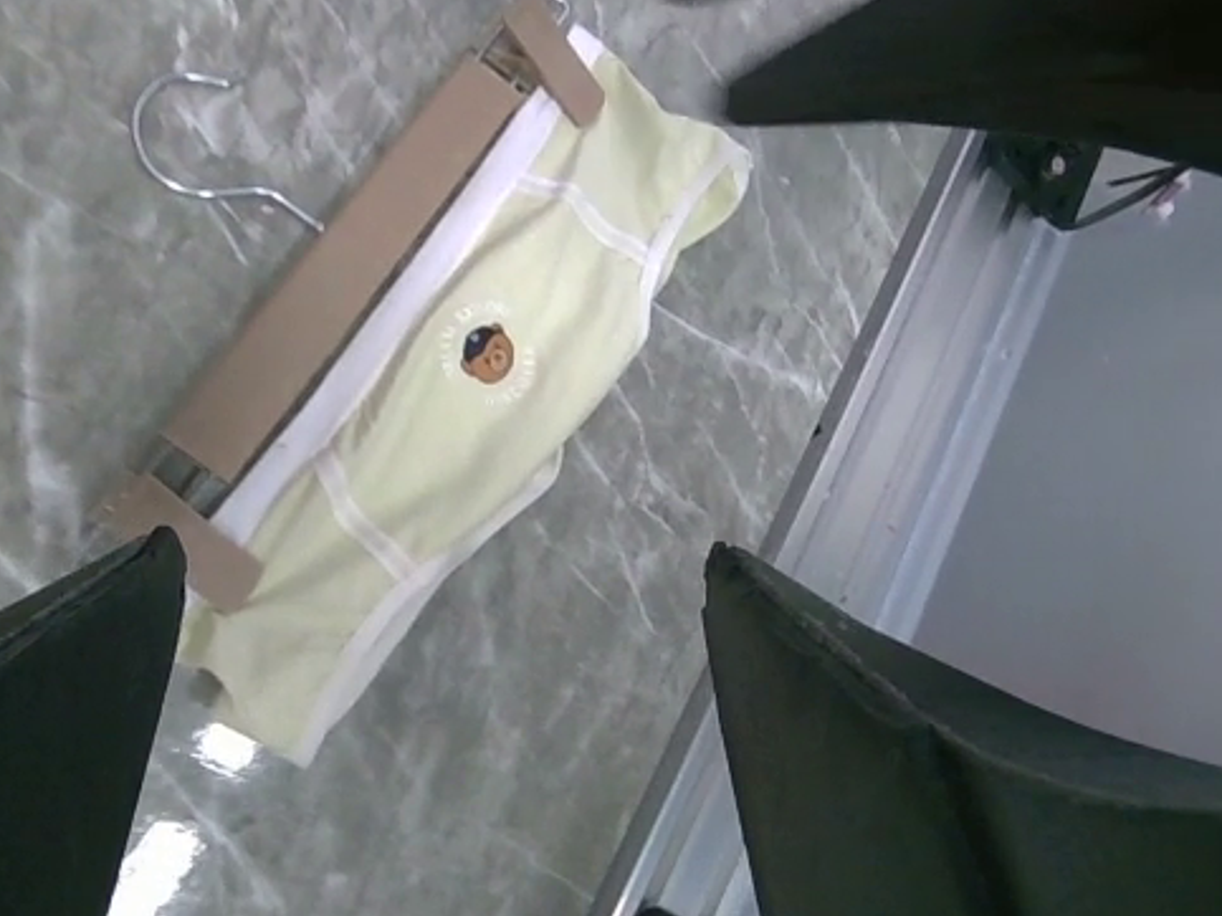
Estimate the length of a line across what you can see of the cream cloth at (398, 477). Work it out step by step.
True span ≈ 30.7 cm
Edges: (220, 717), (669, 114)
Span in the image = √((669 − 220)² + (717 − 114)²) = 752 px
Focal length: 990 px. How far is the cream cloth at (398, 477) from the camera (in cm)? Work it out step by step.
Distance from the camera = focal length × true span / span in the image = 990 × 30.7 / 752 = 40.4 cm
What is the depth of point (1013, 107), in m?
0.185
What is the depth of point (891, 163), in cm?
49.3
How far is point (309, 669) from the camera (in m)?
0.345
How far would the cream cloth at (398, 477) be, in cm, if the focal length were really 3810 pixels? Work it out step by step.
Distance from the camera = focal length × true span / span in the image = 3810 × 30.7 / 752 = 155.5 cm
